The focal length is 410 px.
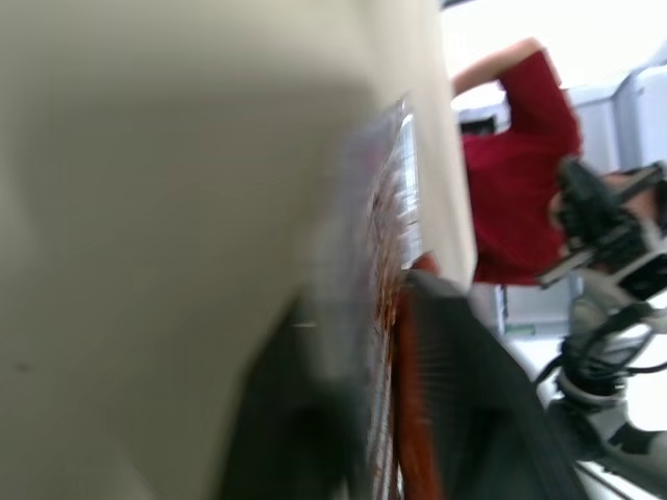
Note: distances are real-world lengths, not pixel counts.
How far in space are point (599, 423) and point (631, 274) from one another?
7.26 inches

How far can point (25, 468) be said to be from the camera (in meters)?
0.060

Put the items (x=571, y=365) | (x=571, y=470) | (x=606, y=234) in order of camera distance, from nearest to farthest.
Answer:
(x=571, y=470) → (x=606, y=234) → (x=571, y=365)

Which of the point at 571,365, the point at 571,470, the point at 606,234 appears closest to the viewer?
the point at 571,470

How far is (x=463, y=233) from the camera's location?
1.776 ft

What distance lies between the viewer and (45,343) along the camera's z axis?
0.206ft

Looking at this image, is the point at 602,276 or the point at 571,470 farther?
the point at 602,276

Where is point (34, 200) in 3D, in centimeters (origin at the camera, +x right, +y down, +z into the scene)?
(-4.7, -0.8, 6.3)

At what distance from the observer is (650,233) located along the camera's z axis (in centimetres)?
30.2

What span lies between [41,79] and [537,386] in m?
0.095

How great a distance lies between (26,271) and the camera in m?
0.061

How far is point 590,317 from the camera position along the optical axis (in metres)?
0.372

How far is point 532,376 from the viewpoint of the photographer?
65 mm

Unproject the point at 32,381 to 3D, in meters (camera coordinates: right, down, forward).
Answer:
(-0.046, 0.020, 0.062)

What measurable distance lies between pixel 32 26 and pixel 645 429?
530 millimetres

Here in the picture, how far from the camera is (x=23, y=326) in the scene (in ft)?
0.197

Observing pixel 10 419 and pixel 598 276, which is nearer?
pixel 10 419

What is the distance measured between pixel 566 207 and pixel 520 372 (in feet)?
0.975

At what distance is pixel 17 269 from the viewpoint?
60mm

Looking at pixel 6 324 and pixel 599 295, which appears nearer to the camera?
pixel 6 324

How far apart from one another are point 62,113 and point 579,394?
492 mm

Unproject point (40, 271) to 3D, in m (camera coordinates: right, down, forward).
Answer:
(-0.046, 0.003, 0.063)

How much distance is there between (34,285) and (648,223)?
1.241 feet
